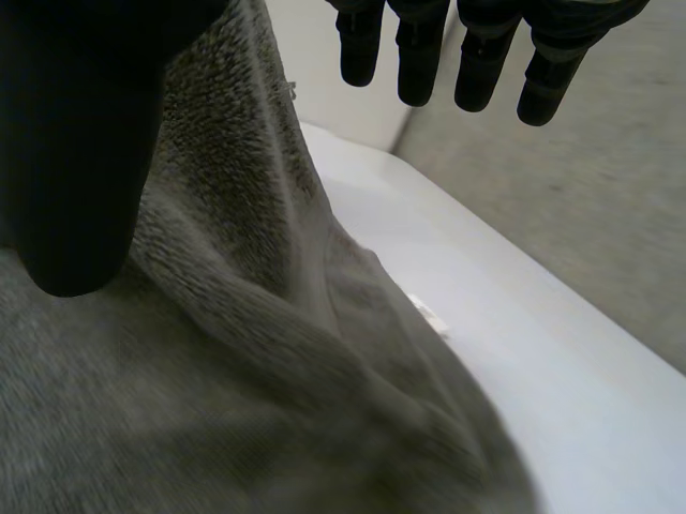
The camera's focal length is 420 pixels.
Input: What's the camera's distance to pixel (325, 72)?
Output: 28.4 inches
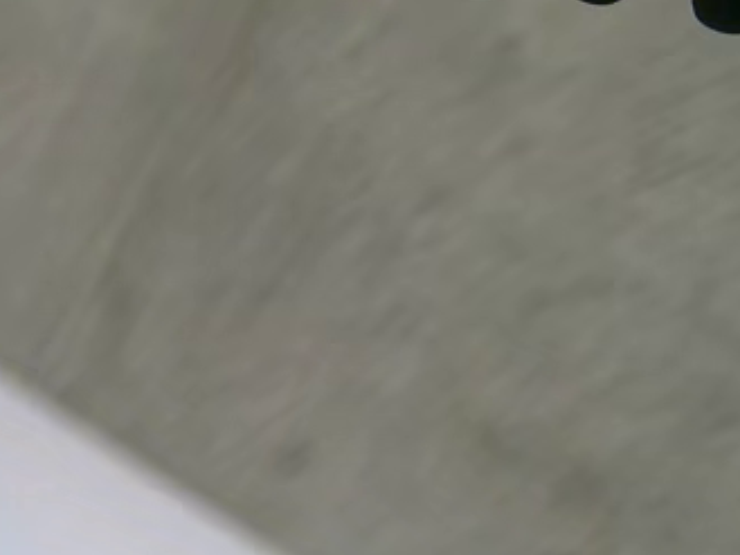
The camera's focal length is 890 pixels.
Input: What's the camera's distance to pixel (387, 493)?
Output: 25.2 inches
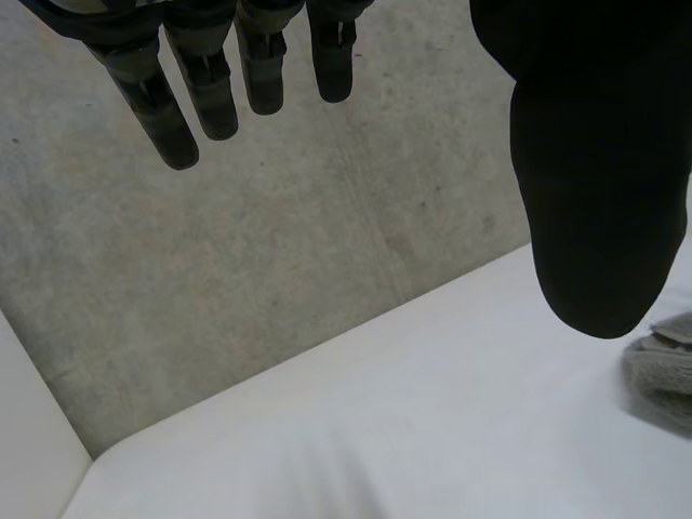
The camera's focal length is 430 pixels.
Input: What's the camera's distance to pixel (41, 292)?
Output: 24.4 inches
